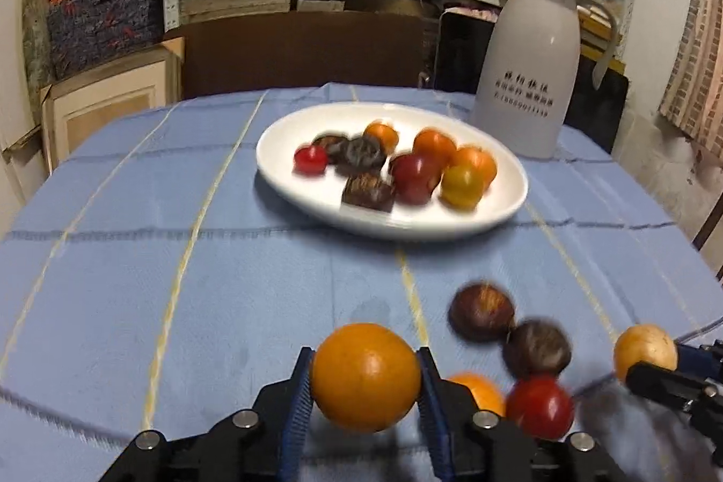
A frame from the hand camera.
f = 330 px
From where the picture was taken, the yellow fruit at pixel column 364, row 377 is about 9.4 centimeters away.
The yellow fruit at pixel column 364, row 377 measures 3.5 centimeters across.
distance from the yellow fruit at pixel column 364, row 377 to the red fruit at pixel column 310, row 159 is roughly 22.9 centimeters
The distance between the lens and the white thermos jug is 32.8 centimeters.
